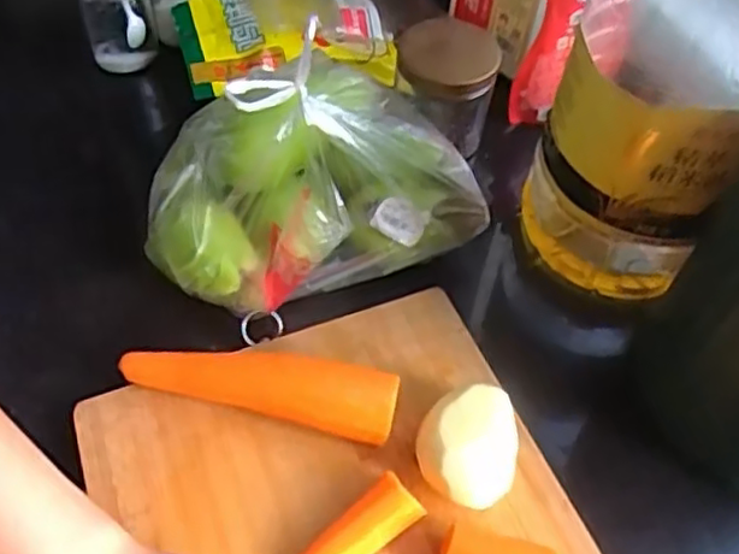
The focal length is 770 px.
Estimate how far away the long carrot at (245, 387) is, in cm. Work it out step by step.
Opposite edges: (122, 355), (393, 422)
Actual size ≈ 17.8 cm
Apparent size = sqrt((393 - 122)^2 + (422 - 355)^2) = 279 px
Depth = focal length * actual size / apparent size = 770 * 17.8 / 279 = 49.1 cm
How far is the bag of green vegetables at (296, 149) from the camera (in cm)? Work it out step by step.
Opposite edges: (185, 293), (417, 110)
Actual size ≈ 20.8 cm
Apparent size = sqrt((417 - 185)^2 + (293 - 110)^2) = 295 px
Depth = focal length * actual size / apparent size = 770 * 20.8 / 295 = 54.3 cm
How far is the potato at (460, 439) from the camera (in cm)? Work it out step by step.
Opposite edges: (473, 383), (473, 510)
Actual size ≈ 7.7 cm
Apparent size = 510 - 383 = 127 px
Depth = focal length * actual size / apparent size = 770 * 7.7 / 127 = 46.7 cm
